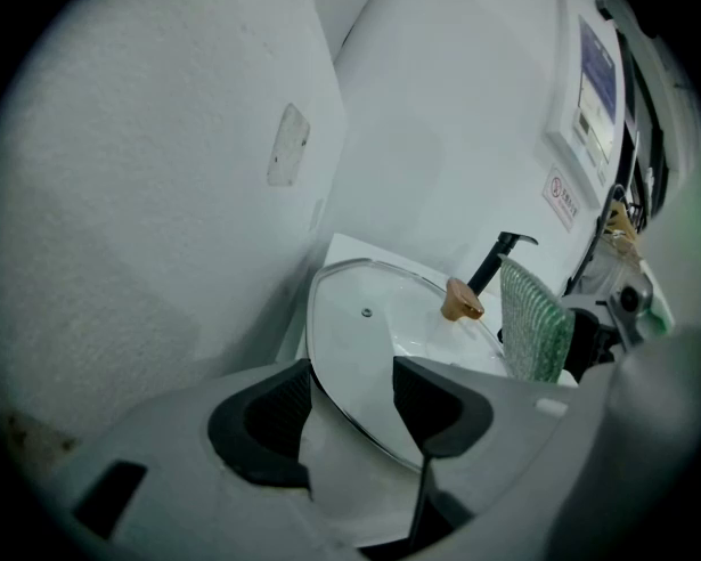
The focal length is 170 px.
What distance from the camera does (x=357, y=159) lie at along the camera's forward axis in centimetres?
31.6

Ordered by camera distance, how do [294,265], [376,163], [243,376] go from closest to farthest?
[243,376]
[294,265]
[376,163]

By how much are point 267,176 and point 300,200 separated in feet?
0.303

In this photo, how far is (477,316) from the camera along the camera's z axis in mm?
140

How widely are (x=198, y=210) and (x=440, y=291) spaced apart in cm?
36.4

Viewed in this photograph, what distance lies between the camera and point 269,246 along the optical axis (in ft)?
0.481

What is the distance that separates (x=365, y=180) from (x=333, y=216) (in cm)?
10.7

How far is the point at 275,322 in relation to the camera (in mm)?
248

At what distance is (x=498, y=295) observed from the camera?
0.477 m

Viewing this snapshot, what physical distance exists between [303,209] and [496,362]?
1.231 feet

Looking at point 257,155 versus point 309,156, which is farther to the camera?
point 309,156

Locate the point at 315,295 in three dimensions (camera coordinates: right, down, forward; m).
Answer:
(-0.038, 0.016, 0.181)

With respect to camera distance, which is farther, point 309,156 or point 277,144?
point 309,156

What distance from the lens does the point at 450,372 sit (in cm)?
6.5

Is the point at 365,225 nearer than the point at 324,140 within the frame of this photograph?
No

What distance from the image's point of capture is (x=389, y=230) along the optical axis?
1.307 ft

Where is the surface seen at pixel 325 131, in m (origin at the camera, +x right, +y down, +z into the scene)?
(-0.031, -0.179, 0.166)

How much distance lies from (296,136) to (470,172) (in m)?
0.418

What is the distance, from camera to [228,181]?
0.214 ft

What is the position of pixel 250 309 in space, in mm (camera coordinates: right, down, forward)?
(-92, 27, 144)

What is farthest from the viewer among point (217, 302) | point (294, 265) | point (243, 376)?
point (294, 265)

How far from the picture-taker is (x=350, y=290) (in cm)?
22.7

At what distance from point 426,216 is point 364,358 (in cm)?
36.4
